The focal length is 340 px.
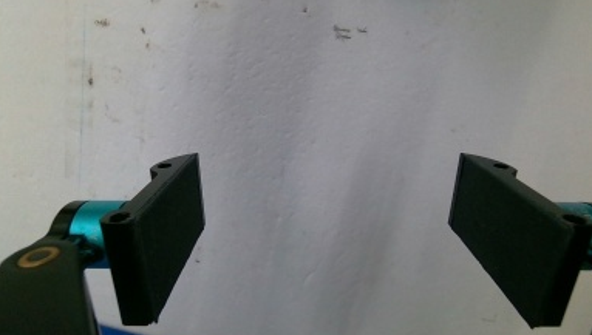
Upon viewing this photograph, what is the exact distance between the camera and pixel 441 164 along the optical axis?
0.164m

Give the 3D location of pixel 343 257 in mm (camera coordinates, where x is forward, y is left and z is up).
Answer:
(179, -26, -48)

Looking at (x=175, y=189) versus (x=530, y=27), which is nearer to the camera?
(x=175, y=189)

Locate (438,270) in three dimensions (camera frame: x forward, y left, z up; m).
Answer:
(0.173, -0.074, -0.054)

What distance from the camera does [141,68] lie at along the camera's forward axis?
0.580ft

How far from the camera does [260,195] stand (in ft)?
0.588

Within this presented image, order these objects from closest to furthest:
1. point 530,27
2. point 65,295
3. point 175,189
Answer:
1. point 65,295
2. point 175,189
3. point 530,27

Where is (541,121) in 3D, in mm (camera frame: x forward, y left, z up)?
(155, -115, 22)

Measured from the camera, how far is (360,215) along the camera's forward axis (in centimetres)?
17.4

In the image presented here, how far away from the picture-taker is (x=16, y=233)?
0.205m

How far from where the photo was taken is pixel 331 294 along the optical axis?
0.601ft

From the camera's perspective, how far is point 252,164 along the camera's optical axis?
177 millimetres

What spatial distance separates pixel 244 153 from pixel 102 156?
0.083 meters

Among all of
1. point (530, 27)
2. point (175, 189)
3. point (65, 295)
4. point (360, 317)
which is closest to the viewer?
point (65, 295)

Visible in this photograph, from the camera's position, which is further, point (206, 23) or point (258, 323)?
point (258, 323)

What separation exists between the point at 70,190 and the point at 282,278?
0.436ft

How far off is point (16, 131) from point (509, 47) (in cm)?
26.5

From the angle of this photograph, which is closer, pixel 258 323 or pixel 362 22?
pixel 362 22

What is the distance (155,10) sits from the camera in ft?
0.561

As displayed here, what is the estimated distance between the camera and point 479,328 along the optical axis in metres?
0.175

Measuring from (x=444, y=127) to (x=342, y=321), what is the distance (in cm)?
11.7

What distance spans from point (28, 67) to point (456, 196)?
22.5 centimetres
